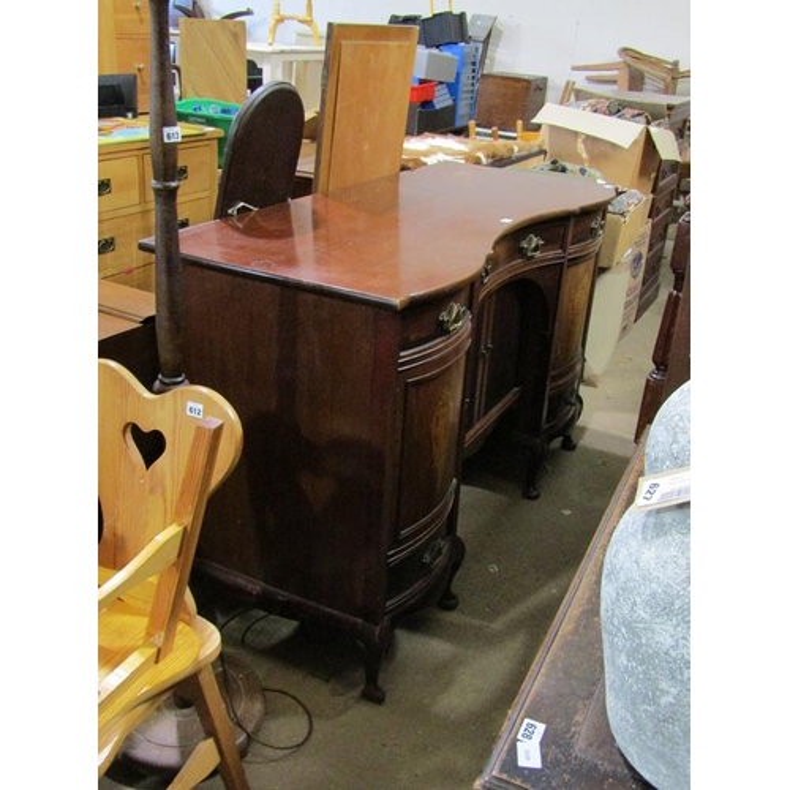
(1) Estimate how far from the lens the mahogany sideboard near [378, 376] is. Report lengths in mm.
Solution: 3537 mm.
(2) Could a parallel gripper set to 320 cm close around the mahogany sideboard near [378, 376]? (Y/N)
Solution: Y.
